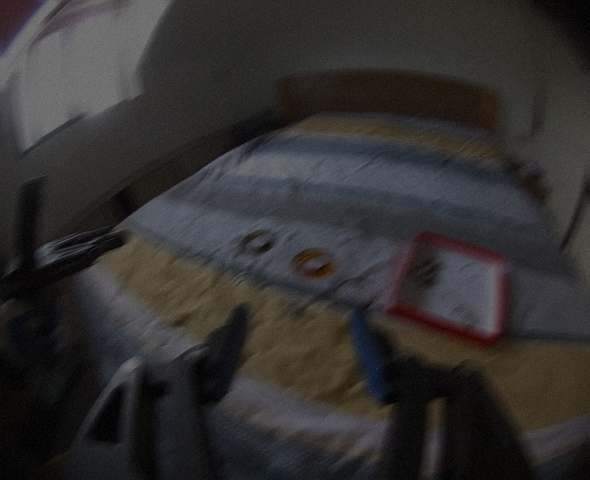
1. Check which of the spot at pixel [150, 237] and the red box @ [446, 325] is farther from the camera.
spot at pixel [150, 237]
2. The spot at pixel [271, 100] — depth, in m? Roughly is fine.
1.82
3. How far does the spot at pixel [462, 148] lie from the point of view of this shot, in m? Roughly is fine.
1.03
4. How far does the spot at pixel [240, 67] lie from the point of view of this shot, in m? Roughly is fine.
1.63
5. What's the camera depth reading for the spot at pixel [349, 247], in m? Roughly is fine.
0.49
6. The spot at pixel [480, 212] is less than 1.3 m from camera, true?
yes
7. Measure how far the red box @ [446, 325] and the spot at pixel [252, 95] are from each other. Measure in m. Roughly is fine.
2.38
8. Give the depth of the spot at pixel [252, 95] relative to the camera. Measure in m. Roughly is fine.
1.83
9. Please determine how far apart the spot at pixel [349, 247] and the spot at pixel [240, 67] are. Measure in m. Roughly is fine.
2.24
